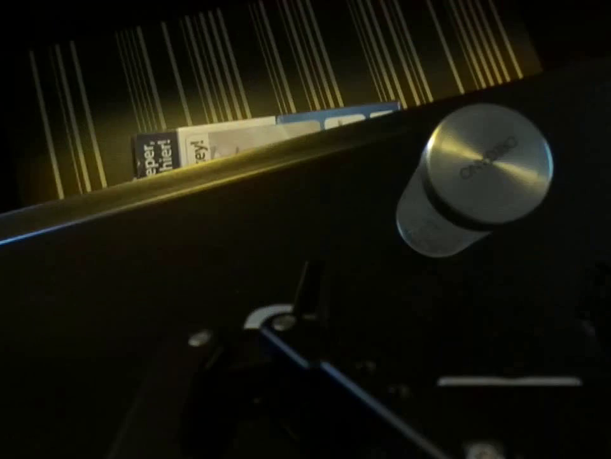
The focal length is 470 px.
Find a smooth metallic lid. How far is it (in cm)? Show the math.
Location: (486, 153)
Edges: (433, 132), (544, 195)
Size in the image = √((544 − 433)² + (195 − 132)²) = 128 px
Real size ≈ 4.3 cm
Distance from the camera = focal length × real size ÷ size in the image = 470 × 4.3 ÷ 128 = 15.8 cm
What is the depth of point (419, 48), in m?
0.478
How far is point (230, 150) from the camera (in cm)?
30.9
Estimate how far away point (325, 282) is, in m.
0.148
